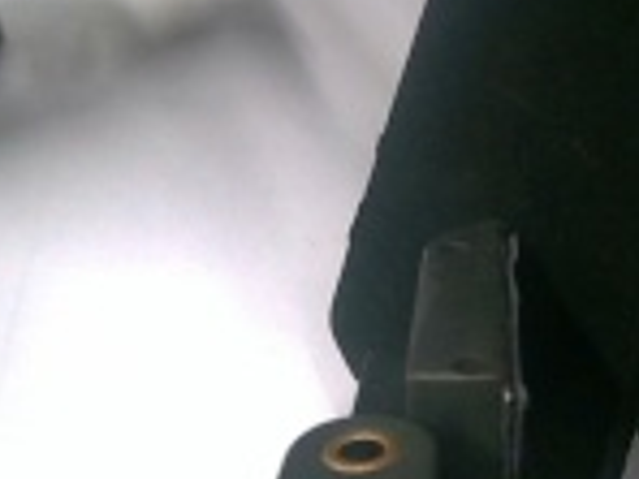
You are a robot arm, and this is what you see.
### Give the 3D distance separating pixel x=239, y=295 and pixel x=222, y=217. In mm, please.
Roughly 24 mm.

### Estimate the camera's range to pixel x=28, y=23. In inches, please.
12.4 in, roughly.

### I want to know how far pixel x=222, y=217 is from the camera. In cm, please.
21.8 cm or so.

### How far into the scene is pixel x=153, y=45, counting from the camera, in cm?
Looks like 27.7 cm.

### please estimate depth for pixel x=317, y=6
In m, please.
Pixel x=317, y=6 sits about 0.256 m away.

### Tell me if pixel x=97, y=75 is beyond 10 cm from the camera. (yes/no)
yes

